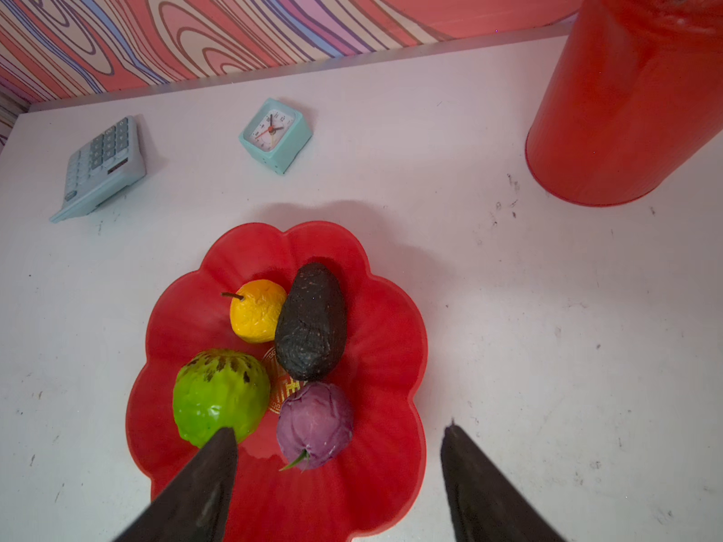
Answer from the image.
which one closer to camera, the cup at (654, 102) or the spot at (11, 207)? The cup at (654, 102)
How far is the spot at (75, 418) beyond the bowl at (390, 376) as seen from the camera? Roughly 7.7 cm
Estimate the camera's range to the spot at (608, 290). Roughly 24.6 cm
Estimate the distance from the camera to the spot at (606, 59). Roughly 17.3 cm
